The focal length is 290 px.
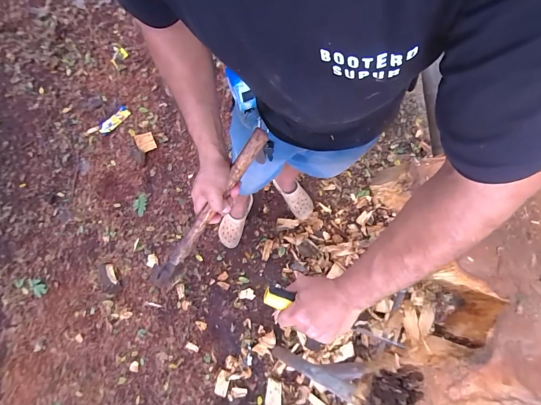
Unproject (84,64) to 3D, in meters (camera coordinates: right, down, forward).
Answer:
(-1.017, -0.755, 1.558)

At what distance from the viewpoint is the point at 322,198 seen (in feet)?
4.651

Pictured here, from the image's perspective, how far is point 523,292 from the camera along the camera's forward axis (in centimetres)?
43.8

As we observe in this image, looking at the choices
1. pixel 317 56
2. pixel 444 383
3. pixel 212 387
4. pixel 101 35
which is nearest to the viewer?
pixel 317 56

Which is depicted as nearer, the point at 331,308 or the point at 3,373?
the point at 331,308

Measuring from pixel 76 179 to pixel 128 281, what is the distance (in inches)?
23.07

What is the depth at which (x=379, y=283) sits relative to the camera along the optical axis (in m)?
0.377

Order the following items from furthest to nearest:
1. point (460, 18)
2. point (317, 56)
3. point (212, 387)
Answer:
point (212, 387) → point (317, 56) → point (460, 18)

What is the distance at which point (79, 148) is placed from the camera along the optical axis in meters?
1.473

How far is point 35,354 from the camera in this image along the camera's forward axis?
127.2 cm

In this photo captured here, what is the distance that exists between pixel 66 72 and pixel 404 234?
1.892 m

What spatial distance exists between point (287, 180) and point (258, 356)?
0.811m

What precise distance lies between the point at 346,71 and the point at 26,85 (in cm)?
190.0

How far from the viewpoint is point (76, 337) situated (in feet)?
4.267

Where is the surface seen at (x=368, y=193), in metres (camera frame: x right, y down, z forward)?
(0.494, -0.045, 1.432)

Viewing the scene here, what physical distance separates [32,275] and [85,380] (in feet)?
1.800

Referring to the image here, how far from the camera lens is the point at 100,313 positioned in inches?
52.18

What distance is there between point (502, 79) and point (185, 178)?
139.1cm

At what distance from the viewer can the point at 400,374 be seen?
43.1 centimetres

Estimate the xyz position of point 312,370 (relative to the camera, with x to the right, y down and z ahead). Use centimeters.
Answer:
(14.4, 57.6, 97.5)

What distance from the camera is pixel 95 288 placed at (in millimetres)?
1336

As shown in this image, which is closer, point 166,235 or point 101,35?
point 166,235

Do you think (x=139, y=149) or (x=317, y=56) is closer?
(x=317, y=56)
